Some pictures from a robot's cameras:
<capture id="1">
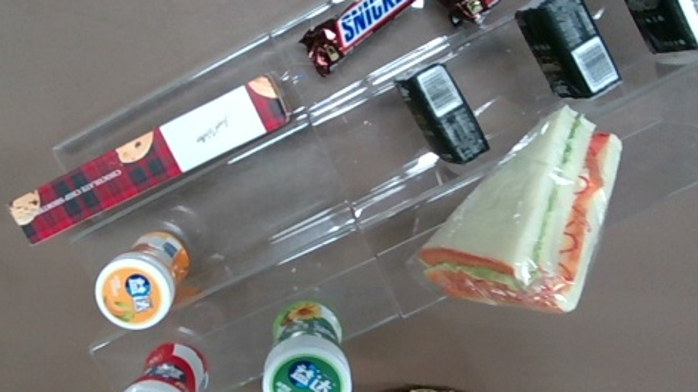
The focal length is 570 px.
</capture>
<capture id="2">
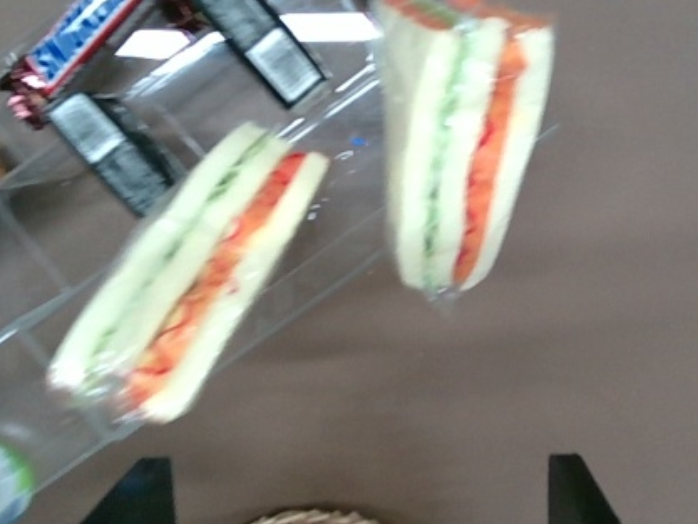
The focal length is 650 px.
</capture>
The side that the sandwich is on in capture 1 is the right.
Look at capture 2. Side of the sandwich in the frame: left.
